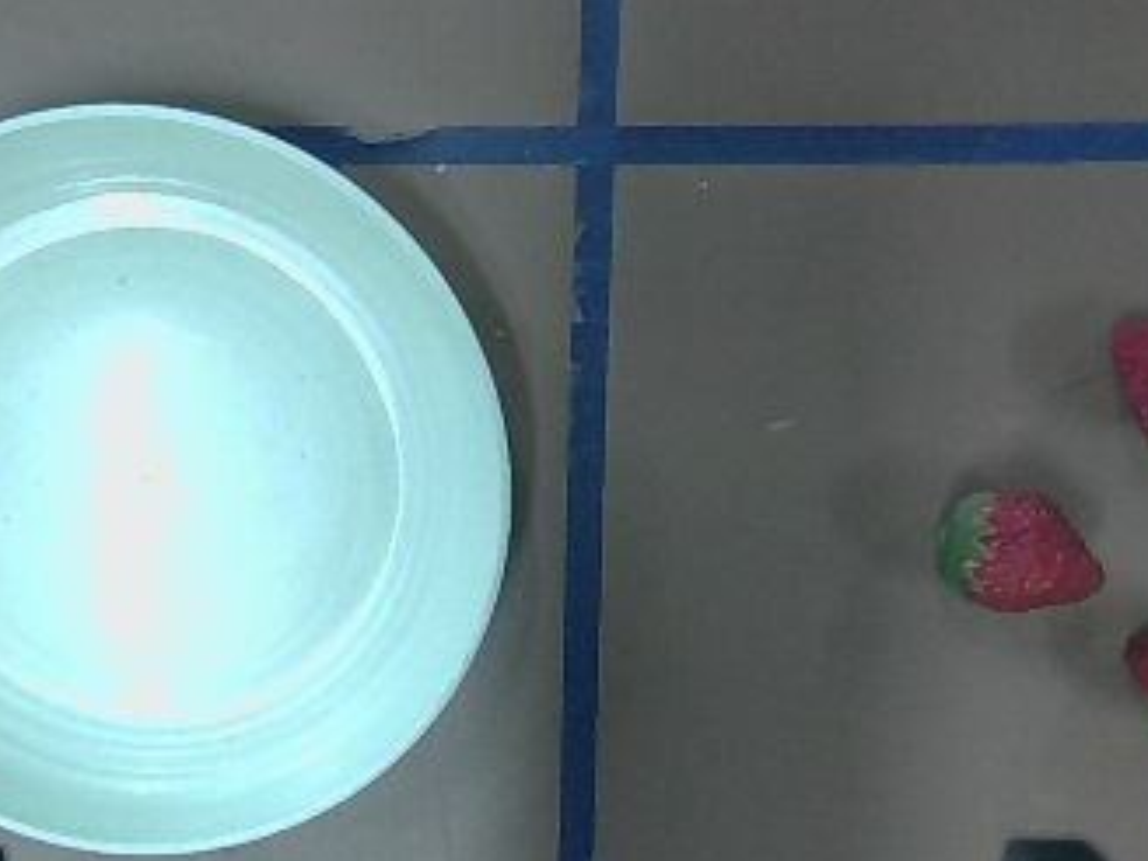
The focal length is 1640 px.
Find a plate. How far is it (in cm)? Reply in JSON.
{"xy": [134, 484], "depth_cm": 43.7}
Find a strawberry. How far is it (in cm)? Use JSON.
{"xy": [1013, 554], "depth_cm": 40.8}
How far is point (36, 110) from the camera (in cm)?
42.5
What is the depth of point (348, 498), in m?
0.435
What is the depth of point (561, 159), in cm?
42.0
